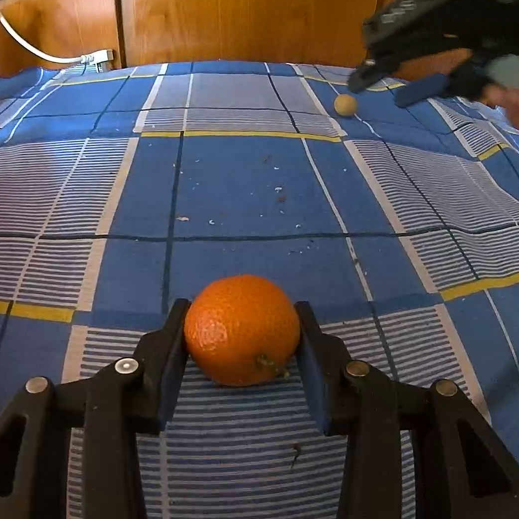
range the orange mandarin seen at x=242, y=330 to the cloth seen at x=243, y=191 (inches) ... 4.4
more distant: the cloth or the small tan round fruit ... small tan round fruit
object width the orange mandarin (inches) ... 1.5
